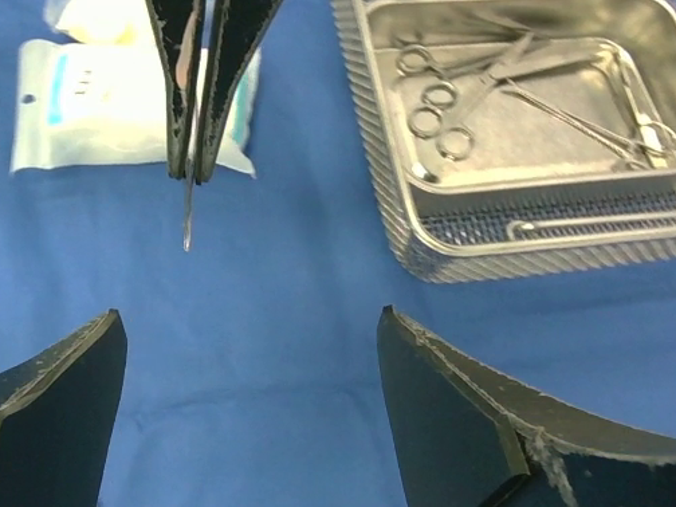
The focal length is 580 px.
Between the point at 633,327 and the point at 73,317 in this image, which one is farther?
the point at 633,327

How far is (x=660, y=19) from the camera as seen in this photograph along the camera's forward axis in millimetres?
464

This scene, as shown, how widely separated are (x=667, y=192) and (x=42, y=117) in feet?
1.36

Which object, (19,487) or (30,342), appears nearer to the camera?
(19,487)

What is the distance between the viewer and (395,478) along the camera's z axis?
1.089ft

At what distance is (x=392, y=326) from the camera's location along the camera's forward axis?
137mm

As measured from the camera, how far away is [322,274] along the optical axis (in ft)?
1.23

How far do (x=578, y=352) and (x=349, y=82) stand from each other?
0.796 ft

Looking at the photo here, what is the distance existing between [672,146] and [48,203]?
1.457 feet

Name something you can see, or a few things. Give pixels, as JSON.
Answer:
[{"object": "steel wire-mesh basket", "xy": [616, 242]}]

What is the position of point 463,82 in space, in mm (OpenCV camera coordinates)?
(92, -128, 453)

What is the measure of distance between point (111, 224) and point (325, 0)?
0.25m

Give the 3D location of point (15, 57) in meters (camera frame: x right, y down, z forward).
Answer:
(-0.237, -0.145, 0.398)

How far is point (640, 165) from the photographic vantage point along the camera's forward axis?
447 mm

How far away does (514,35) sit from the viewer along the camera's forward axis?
0.48 m

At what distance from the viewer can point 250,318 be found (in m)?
0.35

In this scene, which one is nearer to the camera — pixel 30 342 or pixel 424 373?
pixel 424 373

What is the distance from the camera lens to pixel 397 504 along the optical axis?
0.33m
